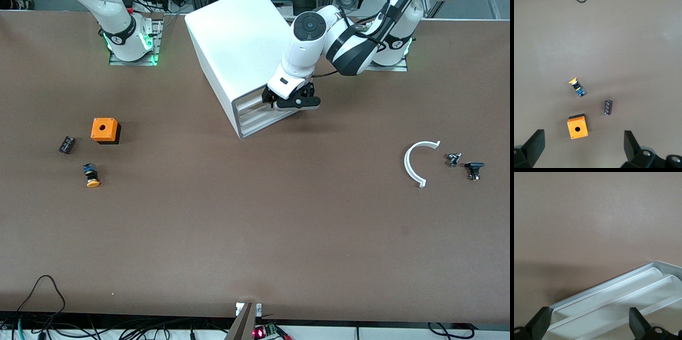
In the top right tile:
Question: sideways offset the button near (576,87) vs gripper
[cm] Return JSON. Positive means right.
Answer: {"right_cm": -6.0}

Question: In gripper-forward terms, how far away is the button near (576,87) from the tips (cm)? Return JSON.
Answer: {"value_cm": 40.8}

